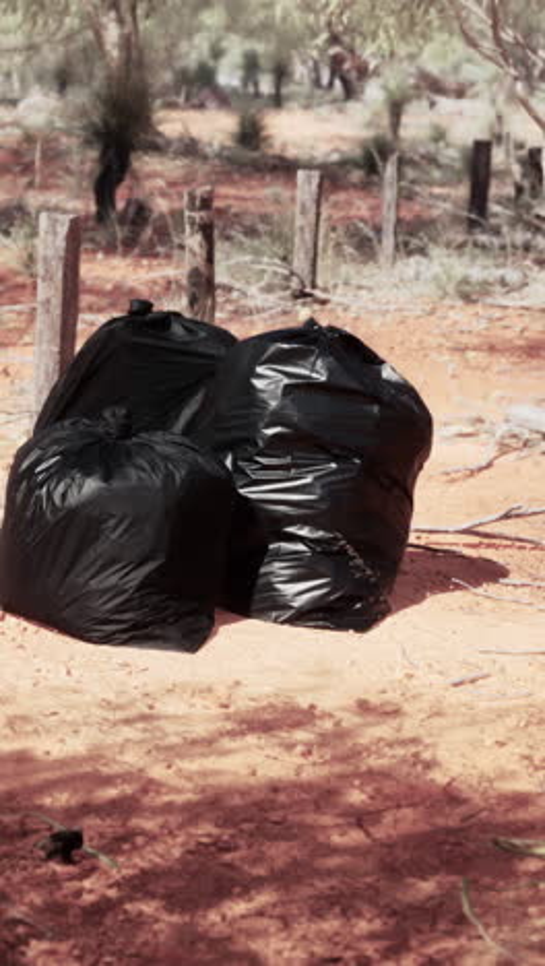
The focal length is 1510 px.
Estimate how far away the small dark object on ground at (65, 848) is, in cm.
318.9
